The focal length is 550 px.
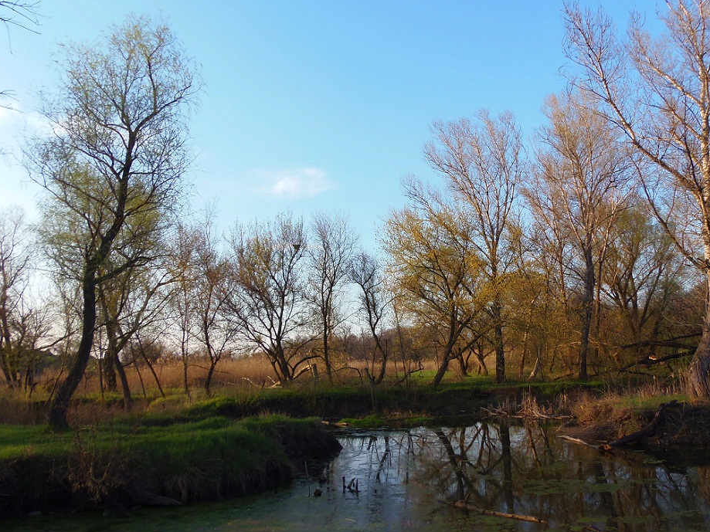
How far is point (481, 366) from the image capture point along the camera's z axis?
32623 mm

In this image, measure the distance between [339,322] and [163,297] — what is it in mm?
9948

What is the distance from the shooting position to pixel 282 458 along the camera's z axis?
12.4 meters

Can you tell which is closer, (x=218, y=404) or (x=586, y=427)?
(x=586, y=427)

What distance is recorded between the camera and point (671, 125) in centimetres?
1599

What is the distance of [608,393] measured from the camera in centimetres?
1797

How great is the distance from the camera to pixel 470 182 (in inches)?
1108

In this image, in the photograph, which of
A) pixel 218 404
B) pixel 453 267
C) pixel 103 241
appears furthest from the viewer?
pixel 453 267

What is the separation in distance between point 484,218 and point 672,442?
603 inches

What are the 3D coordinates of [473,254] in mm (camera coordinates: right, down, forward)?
(5465, -527, 25196)

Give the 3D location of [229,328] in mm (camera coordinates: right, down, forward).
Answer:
(-5999, 2991, 26574)

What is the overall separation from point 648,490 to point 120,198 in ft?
43.5

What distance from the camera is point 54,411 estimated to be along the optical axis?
12.7 m

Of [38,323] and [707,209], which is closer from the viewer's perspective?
[707,209]

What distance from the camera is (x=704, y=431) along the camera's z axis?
46.9ft

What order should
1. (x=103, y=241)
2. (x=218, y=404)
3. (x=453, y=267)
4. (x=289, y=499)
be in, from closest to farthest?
(x=289, y=499), (x=103, y=241), (x=218, y=404), (x=453, y=267)

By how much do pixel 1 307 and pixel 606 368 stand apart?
2627 cm

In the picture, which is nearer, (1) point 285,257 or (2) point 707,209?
(2) point 707,209

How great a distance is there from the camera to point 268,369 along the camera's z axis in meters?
29.8

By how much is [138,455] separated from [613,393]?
14.7m

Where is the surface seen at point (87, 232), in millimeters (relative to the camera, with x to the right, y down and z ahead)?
(-7515, -956, 15740)

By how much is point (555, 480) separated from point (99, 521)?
833cm

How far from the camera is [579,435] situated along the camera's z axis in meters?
15.6
